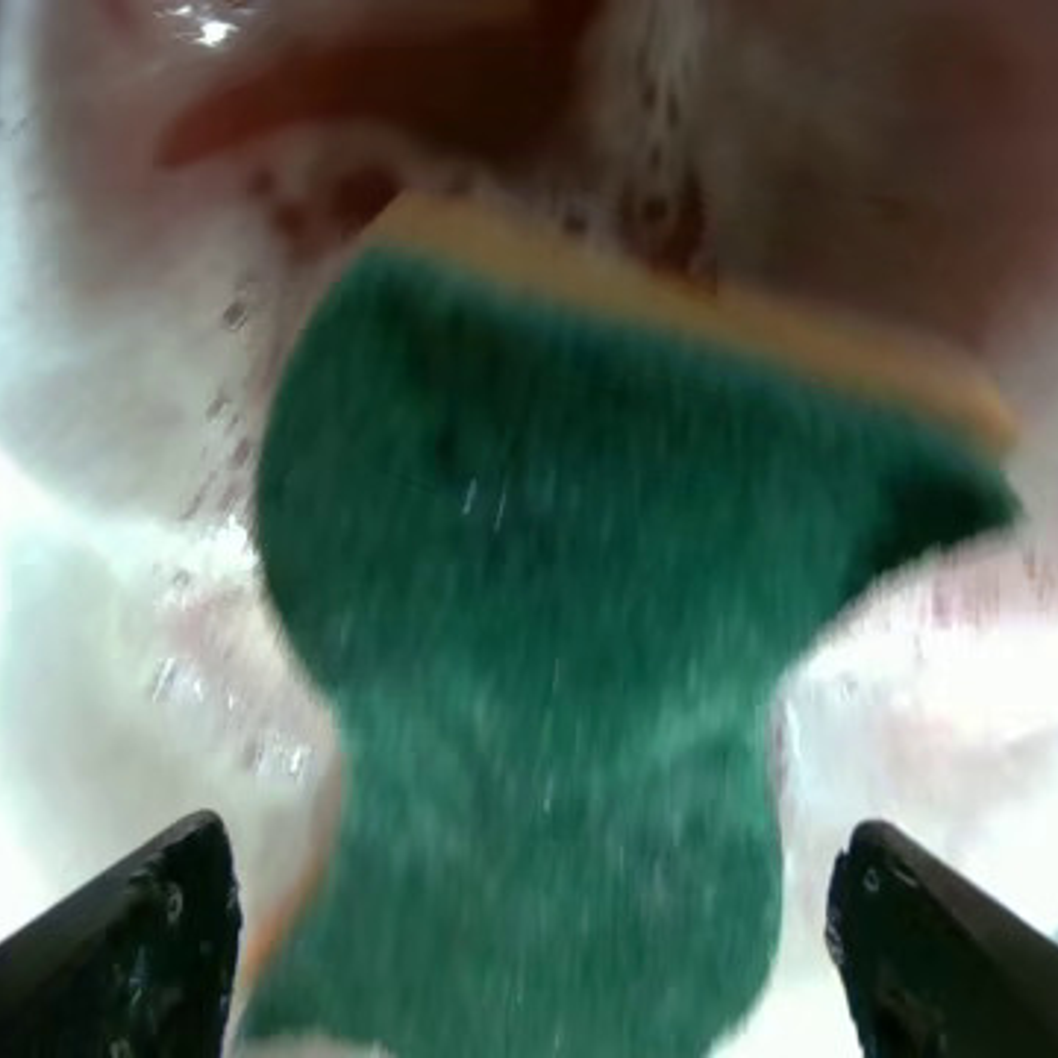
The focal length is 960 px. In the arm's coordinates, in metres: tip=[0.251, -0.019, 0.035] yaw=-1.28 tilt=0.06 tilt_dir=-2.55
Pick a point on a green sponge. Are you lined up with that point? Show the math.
Green sponge: pixel (559, 615)
Spot straight below the gripper: (521, 699)
Offset right in the image ≈ 0.005 m
Offset up in the image ≈ 0.012 m
Image right, in the arm's axes = (cos(yaw), sin(yaw)) = (cos(-1.28), sin(-1.28)) = (0.287, -0.958)
Image up, in the arm's axes = (-sin(yaw), cos(yaw)) = (0.958, 0.287)
Move = offset right * image right + offset up * image up = 0.005 * (0.287, -0.958) + 0.012 * (0.958, 0.287) = (0.013, -0.001) m
Target = tip + move = (0.251, -0.019) + (0.013, -0.001) = (0.264, -0.020) m
Distance to move = sqrt(0.013^2 + (-0.001)^2) = 0.013 m
Lined up (within 0.02 m)? 0.013 < 0.02, so yes
